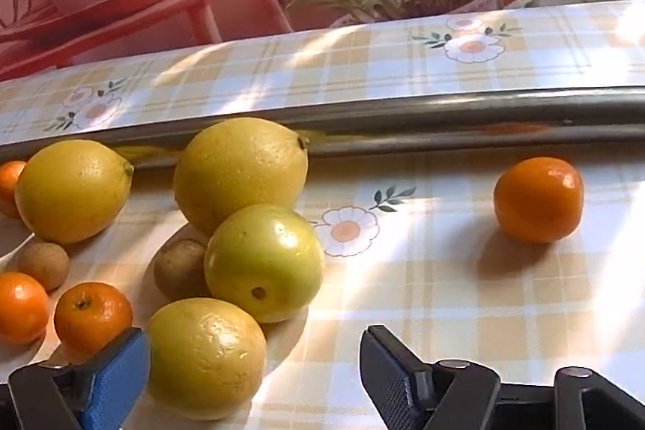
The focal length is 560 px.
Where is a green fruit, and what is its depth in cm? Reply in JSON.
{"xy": [264, 258], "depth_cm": 20.7}
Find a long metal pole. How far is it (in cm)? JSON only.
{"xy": [476, 120], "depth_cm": 24.8}
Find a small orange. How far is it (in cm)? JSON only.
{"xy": [538, 194], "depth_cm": 20.1}
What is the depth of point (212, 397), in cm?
18.5
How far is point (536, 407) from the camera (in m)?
0.08
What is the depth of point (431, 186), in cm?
25.8
